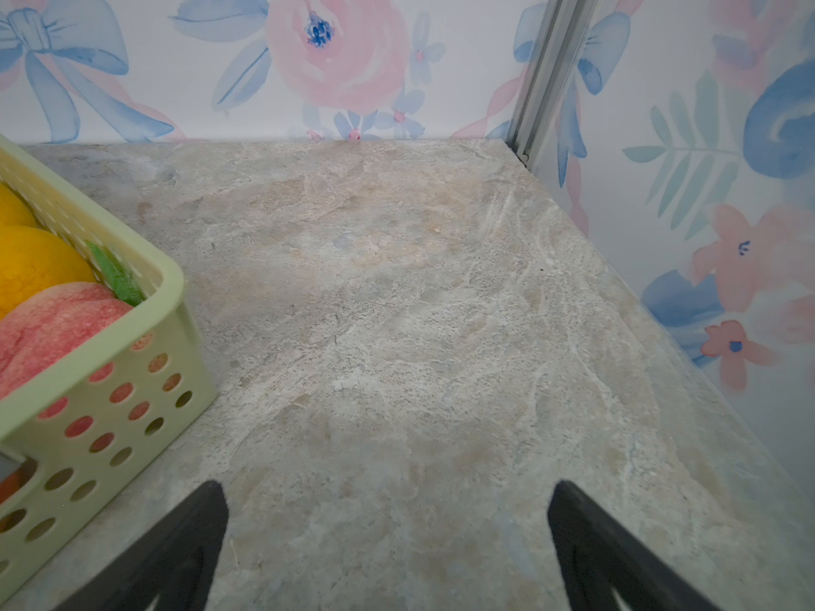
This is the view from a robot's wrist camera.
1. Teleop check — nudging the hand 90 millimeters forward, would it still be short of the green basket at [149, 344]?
No
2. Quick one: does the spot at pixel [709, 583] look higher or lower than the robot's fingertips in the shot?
Lower
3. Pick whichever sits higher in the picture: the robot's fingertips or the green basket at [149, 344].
The green basket at [149, 344]
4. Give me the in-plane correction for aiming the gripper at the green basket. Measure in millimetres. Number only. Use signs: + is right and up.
-92, +18
